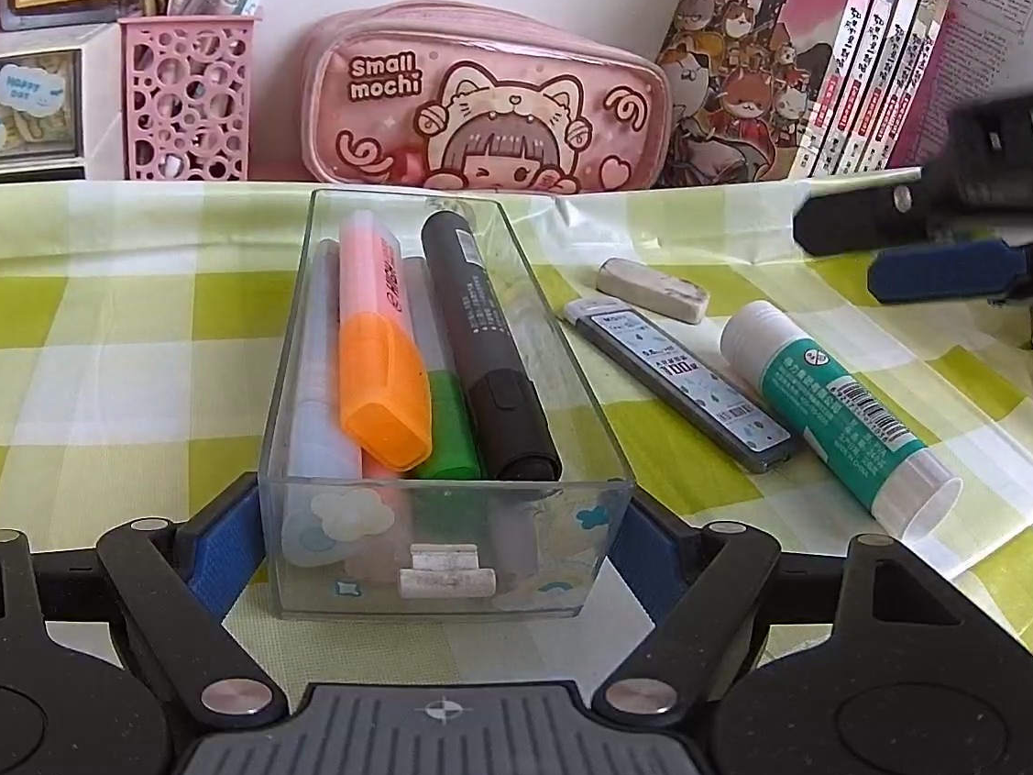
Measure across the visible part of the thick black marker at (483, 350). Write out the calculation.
True size ≈ 1.7 cm
Endpoints: (455, 360), (514, 340)
Size in pixels = √((514 - 455)² + (360 - 340)²) = 62 px
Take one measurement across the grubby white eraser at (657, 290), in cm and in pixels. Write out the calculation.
True size ≈ 5.2 cm
Endpoints: (600, 269), (706, 309)
Size in pixels = √((706 - 600)² + (309 - 269)²) = 113 px
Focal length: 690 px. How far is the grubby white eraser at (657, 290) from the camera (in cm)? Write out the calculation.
Depth = focal length · true size / size in pixels = 690 · 5.2 / 113 = 31.8 cm
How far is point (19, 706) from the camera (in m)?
0.052
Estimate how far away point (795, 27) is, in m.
0.334
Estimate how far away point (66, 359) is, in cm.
21.3
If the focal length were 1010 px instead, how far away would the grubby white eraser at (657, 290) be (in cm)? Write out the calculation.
Depth = focal length · true size / size in pixels = 1010 · 5.2 / 113 = 46.5 cm
